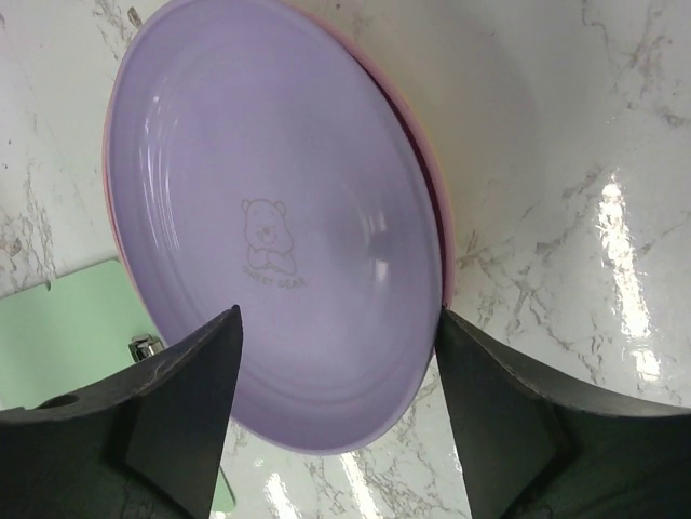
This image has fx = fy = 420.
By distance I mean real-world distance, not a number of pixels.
the point at <177, 70> to the point at <679, 375> dist:
0.250m
viewer distance to the point at <235, 91>:
0.186m
the point at <490, 332> camera distance:
0.197m
estimated depth of the point at <44, 181>:
0.307m
the point at <178, 83> distance from the point at <515, 175>:
0.157m
